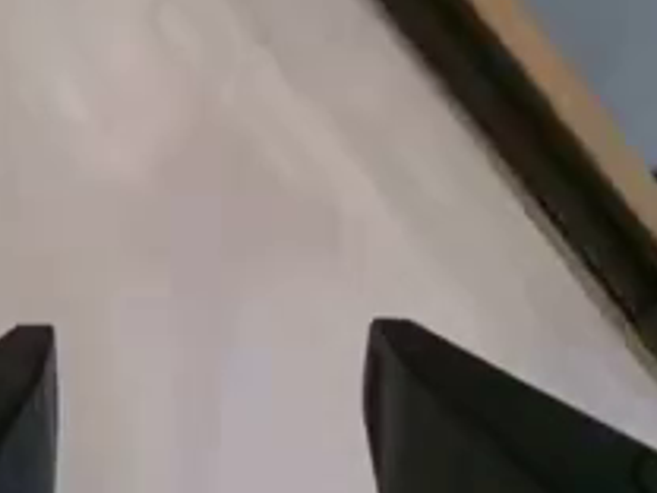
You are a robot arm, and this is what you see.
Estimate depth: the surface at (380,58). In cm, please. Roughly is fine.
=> Roughly 37 cm.
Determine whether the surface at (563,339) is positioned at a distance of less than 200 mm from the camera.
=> No.
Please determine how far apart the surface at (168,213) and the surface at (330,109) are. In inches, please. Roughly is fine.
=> roughly 3 in
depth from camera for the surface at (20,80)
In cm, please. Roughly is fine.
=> I'd estimate 36 cm.
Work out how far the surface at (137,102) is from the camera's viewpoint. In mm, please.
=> Around 365 mm.
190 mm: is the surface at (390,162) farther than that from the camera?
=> Yes.
